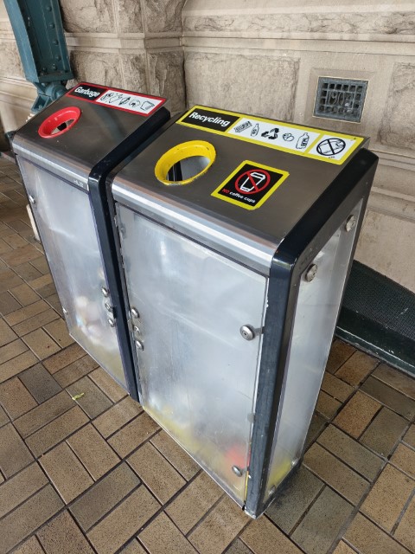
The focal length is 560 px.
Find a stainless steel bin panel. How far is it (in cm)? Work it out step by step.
Pixel: (195, 344)
Edge pixels: (162, 225), (239, 503)
Apparent span = sqrt((239 - 162)**2 + (503 - 225)**2) = 288 px
True span ~ 88.3 cm
Distance = focal length * true span / apparent span = 560 * 88.3 / 288 = 171.7 cm
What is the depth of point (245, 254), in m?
1.35
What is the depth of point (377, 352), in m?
2.55
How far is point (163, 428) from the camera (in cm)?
221.0
